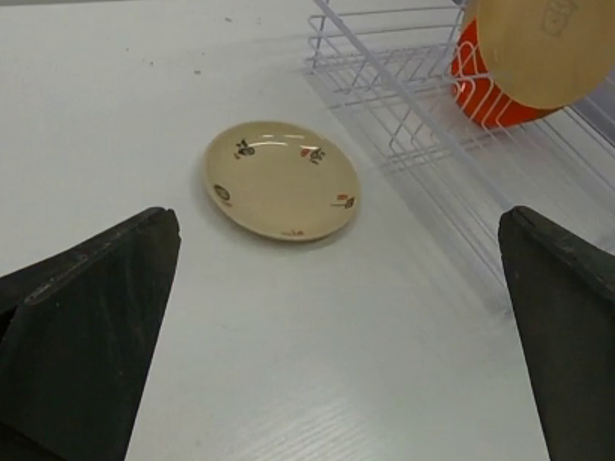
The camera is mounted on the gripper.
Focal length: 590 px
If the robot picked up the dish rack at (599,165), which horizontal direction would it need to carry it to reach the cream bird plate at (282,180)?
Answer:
Left
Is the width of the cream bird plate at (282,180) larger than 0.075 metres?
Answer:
Yes
